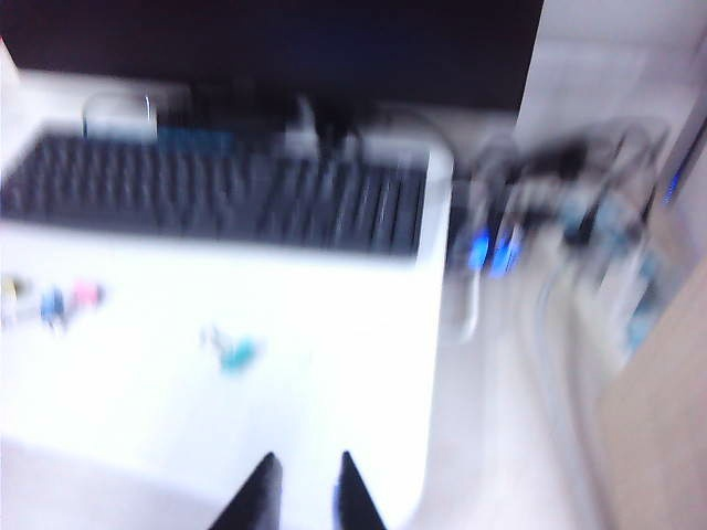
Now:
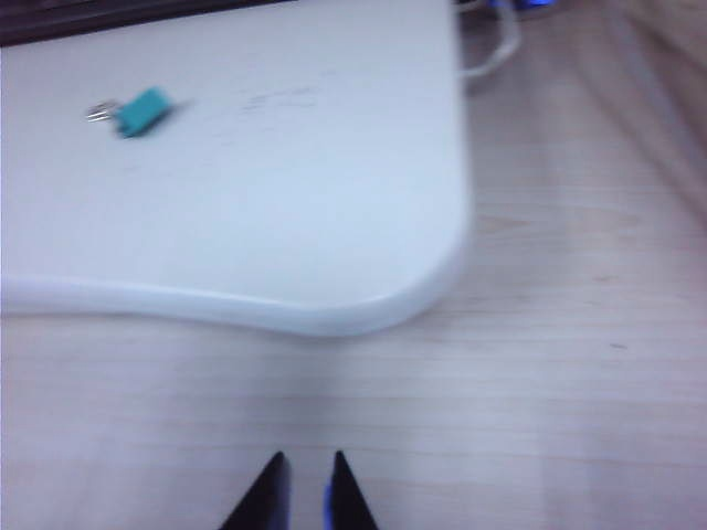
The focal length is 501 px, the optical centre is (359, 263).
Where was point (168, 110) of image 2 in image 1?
[252, 350]
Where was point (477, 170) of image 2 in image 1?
[438, 407]
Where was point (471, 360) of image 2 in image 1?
out of view
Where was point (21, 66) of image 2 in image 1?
[144, 270]
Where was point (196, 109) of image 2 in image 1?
[270, 354]
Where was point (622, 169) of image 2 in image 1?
[525, 428]
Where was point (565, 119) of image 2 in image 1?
[499, 376]
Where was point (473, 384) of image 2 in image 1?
out of view
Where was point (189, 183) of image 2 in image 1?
[265, 421]
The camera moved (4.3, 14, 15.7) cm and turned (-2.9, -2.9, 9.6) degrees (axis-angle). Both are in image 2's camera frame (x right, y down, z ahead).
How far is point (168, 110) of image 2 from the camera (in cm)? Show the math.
Same point in image 1: (252, 350)
Lens distortion: small
With the camera's turn undone = (252, 350) rotated by (2.9, 2.9, -9.6) degrees = (292, 338)
Parallax in y = 338 - 110 = 228 px
Pixels from centre = 338 - 263 = 75 px
Depth = (focal length * move down - pixels from centre * move ahead) / parallax = (501 * 14 - 75 * 15.7) / 228 = (7014 - 1177.5) / 228 = 5836.5 / 228 = 25.6 cm
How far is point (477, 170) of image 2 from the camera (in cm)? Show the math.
Same point in image 1: (438, 407)
Lens distortion: small
With the camera's turn undone = (438, 407) rotated by (2.9, 2.9, -9.6) degrees = (484, 364)
Parallax in y = 364 - 170 = 194 px
Pixels from centre = 364 - 263 = 101 px
Depth = (focal length * move down - pixels from centre * move ahead) / parallax = (501 * 14 - 101 * 15.7) / 194 = (7014 - 1585.7) / 194 = 5428.3 / 194 = 28.0 cm
